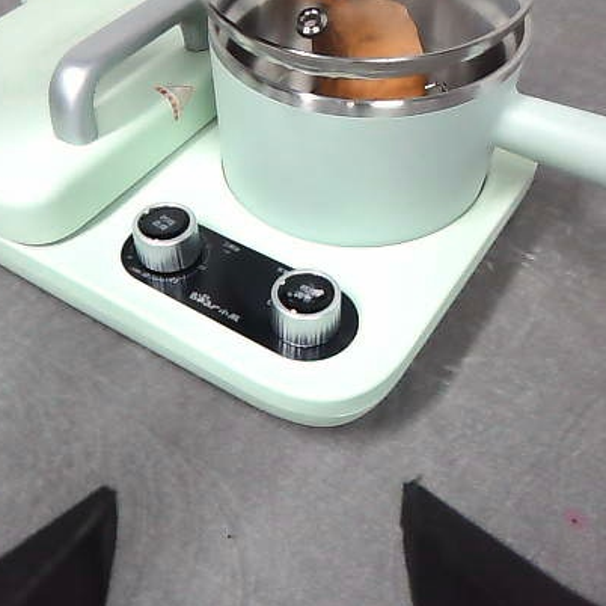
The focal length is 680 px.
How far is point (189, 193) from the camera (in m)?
0.387
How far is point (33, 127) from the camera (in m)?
0.372
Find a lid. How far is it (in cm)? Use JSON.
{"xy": [332, 30], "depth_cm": 34.7}
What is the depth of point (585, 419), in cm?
35.4
